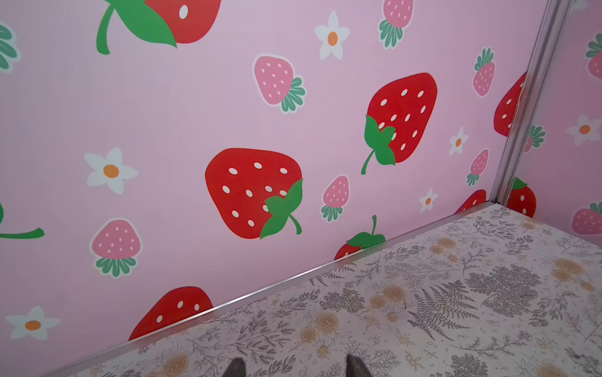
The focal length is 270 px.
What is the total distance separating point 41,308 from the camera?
1.294ft

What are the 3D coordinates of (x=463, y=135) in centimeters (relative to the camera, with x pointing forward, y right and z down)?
(67.5, 39.7, -11.7)

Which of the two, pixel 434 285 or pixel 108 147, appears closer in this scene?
pixel 108 147

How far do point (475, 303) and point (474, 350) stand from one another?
97 mm

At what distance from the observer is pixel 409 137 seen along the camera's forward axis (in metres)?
0.606

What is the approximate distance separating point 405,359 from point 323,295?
179 mm

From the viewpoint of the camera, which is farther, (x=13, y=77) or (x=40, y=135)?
(x=40, y=135)

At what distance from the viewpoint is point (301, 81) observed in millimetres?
467

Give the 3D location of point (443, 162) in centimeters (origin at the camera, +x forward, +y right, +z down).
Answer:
(68.0, 35.5, -5.7)

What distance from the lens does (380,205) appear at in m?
0.636

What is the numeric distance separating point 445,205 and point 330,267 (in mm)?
382

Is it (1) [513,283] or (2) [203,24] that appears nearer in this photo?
(2) [203,24]

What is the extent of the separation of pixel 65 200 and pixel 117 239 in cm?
8.5

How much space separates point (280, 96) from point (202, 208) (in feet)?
0.729

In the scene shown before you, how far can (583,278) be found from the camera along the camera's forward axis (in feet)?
1.659

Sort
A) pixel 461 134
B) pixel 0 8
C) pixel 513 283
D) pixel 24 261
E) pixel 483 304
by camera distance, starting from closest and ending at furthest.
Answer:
pixel 0 8, pixel 24 261, pixel 483 304, pixel 513 283, pixel 461 134

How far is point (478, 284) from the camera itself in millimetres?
511

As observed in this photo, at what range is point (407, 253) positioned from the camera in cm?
60.6

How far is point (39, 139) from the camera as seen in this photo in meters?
0.343

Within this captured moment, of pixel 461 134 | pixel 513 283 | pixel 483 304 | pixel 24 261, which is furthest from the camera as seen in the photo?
pixel 461 134

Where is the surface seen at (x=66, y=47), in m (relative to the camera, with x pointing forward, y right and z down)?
(0.332, -0.279, -0.155)

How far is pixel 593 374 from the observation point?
0.354 meters

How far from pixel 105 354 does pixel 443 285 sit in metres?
0.635
